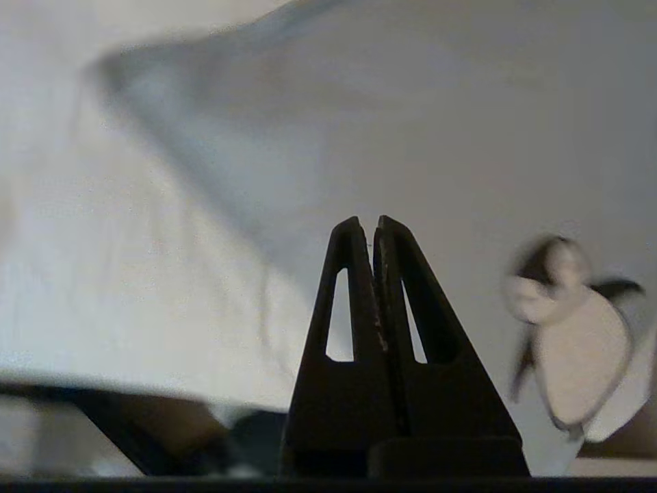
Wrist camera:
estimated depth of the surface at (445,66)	35.8cm
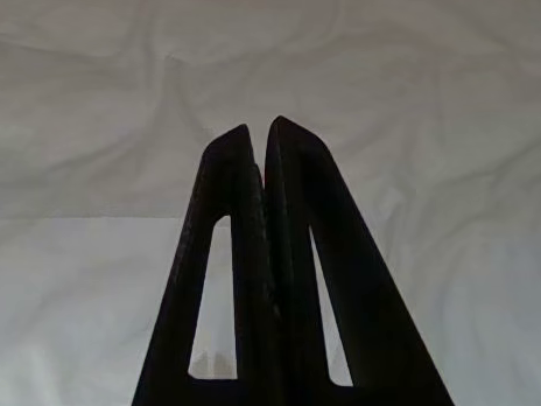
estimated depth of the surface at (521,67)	57.4cm
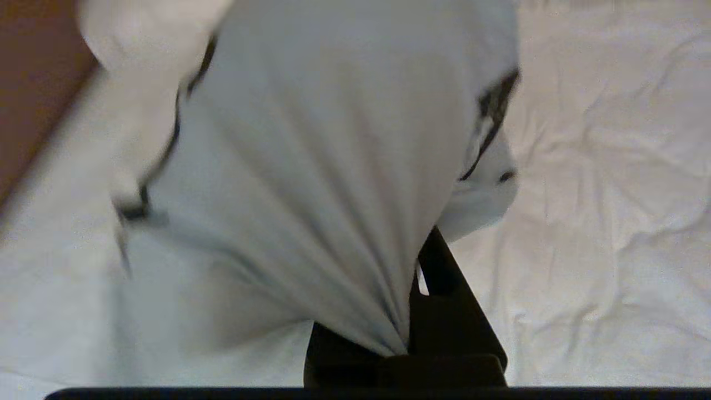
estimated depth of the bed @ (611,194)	54.0cm
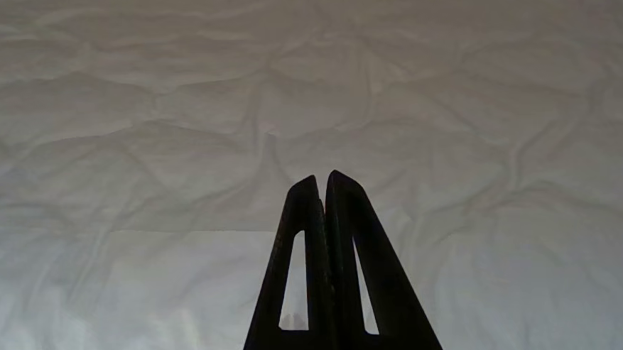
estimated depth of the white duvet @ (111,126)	58.2cm
